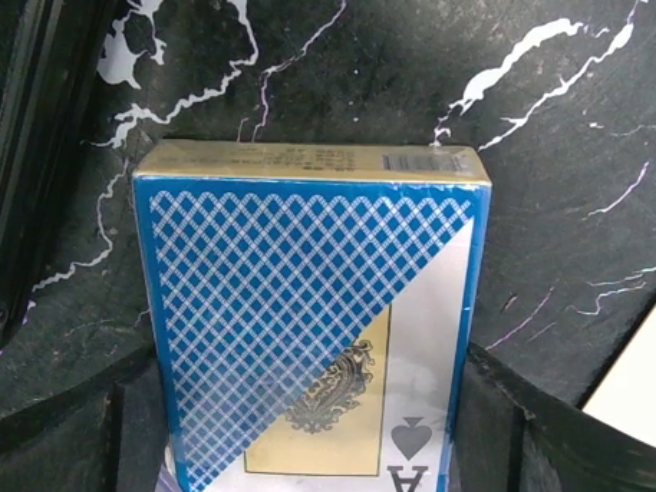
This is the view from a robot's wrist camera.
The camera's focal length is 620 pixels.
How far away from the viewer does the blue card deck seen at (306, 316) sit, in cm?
12.3 cm
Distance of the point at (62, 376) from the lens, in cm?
15.9 cm
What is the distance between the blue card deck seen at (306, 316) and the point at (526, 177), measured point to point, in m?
0.055 m
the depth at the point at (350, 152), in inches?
4.8 in
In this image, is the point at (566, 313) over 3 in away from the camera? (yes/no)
Yes
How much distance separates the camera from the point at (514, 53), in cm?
12.1 cm
